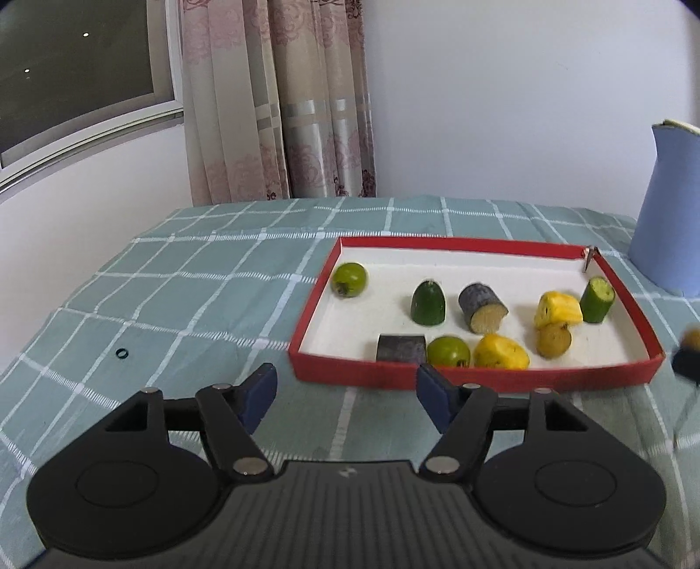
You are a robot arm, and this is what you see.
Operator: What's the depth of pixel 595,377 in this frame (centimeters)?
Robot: 18.6
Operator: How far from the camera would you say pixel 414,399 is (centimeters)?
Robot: 22.6
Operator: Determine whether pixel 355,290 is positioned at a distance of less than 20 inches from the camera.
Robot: yes
